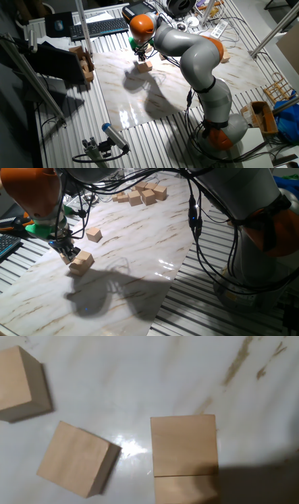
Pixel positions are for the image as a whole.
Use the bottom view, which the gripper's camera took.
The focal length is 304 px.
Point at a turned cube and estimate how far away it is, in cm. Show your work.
Pixel: (77, 458)
Opposite edges: (66, 488), (91, 433)
Span in pixels = √((91 − 66)² + (488 − 433)²) = 60 px
Physical span ≈ 5.0 cm
Depth = focal length × physical span / span in pixels = 304 × 5.0 / 60 = 25.3 cm
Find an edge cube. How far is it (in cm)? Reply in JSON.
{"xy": [5, 384], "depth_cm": 26.2}
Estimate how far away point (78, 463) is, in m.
0.251
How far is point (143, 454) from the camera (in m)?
0.293
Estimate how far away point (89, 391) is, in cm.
30.3
